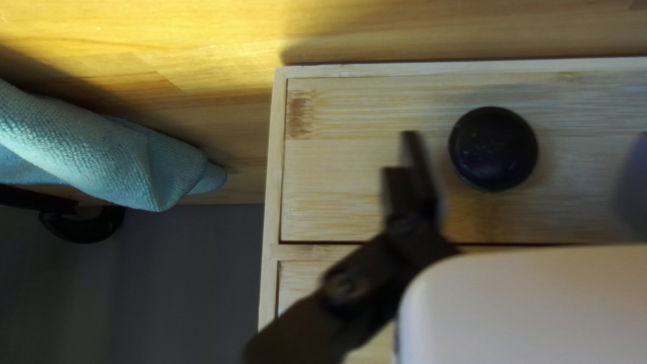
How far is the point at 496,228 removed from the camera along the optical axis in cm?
16.6

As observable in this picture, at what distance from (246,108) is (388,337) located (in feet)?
0.496

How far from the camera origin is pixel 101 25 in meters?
0.173

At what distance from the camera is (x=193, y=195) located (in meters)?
0.574

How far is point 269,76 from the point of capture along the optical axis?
8.37 inches

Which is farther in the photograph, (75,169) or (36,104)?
(75,169)

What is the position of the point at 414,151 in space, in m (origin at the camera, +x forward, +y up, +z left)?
(0.126, 0.009, -0.026)

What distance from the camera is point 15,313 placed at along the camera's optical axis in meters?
0.684

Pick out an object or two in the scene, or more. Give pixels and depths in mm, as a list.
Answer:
- drawer knob [492, 148]: 156 mm

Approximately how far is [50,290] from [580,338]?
30.31 inches

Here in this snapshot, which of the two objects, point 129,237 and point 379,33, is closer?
point 379,33

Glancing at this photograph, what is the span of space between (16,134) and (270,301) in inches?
5.60

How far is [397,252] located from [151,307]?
2.076ft

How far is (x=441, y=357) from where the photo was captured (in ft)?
0.207

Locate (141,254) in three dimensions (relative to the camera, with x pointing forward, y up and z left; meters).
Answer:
(0.670, -0.105, 0.265)

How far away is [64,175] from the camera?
0.820 feet

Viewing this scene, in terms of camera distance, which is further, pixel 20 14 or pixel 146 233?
pixel 146 233

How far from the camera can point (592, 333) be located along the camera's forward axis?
63 millimetres
